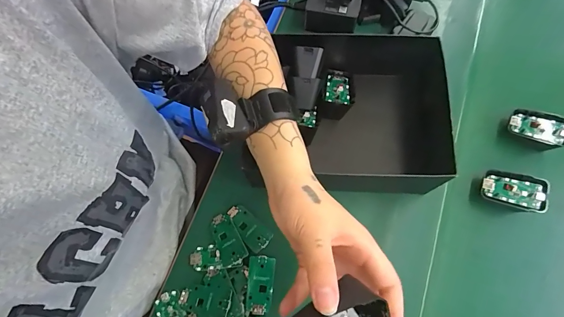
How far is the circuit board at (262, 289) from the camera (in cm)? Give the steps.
Opposite edges: (262, 255), (257, 315)
Actual size ≈ 7.2 cm
Size in the image = √((262 - 257)² + (315 - 255)²) = 60 px
Focal length ≈ 320 px
Depth = focal length · actual size / size in the image = 320 · 7.2 / 60 = 38.4 cm
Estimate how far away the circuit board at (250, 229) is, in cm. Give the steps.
Opposite edges: (229, 209), (266, 246)
Actual size ≈ 6.6 cm
Size in the image = √((266 - 229)² + (246 - 209)²) = 52 px
Depth = focal length · actual size / size in the image = 320 · 6.6 / 52 = 40.6 cm
